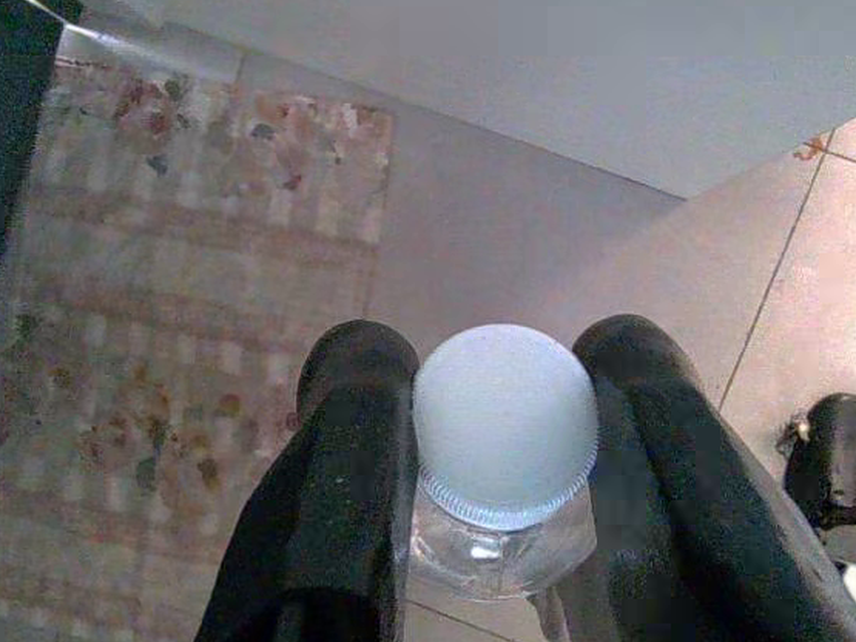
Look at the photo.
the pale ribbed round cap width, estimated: 0.024 m
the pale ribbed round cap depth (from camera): 0.083 m
